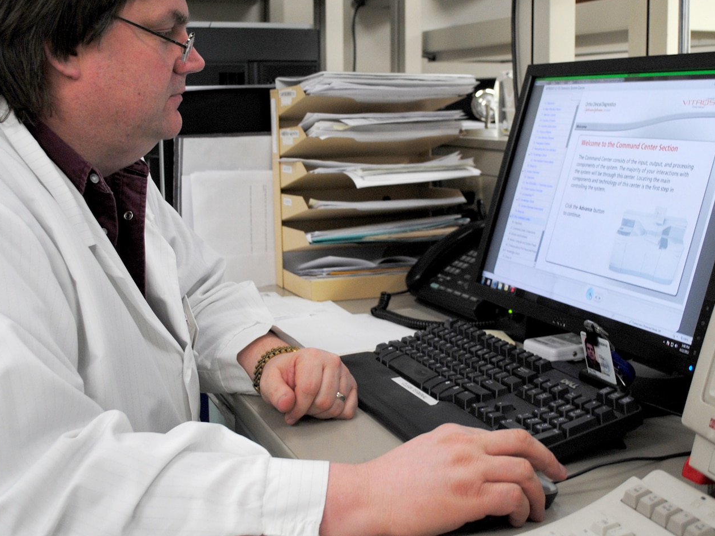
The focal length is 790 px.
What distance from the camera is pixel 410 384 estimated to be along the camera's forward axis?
3.01ft

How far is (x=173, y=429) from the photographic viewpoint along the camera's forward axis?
68 centimetres

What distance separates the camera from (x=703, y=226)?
2.62ft

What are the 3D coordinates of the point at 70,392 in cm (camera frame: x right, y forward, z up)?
(-23, 64, -10)

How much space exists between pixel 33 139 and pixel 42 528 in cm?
42

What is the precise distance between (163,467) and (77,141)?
18.1 inches

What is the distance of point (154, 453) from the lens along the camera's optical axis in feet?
2.09

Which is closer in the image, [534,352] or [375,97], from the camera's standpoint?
[534,352]

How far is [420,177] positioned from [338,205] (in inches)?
6.4

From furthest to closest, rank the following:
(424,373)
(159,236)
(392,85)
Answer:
(392,85) → (159,236) → (424,373)

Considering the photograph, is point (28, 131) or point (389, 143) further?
point (389, 143)

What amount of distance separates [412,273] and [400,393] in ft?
1.80

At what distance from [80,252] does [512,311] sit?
23.2 inches

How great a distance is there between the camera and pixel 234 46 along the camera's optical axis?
6.74 ft

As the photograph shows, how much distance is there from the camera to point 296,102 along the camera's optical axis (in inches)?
59.8

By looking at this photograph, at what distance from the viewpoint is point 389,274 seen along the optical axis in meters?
1.49

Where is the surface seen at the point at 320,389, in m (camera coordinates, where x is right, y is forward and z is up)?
(-0.04, 0.88, -0.13)

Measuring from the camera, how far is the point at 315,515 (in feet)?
2.09

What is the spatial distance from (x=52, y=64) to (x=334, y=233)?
2.36ft

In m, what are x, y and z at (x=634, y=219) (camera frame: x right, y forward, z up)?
(0.31, 0.89, 0.05)

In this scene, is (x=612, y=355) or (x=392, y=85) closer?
(x=612, y=355)

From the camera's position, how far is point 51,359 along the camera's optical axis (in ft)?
2.14

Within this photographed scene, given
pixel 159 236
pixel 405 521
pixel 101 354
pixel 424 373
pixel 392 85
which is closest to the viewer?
pixel 405 521
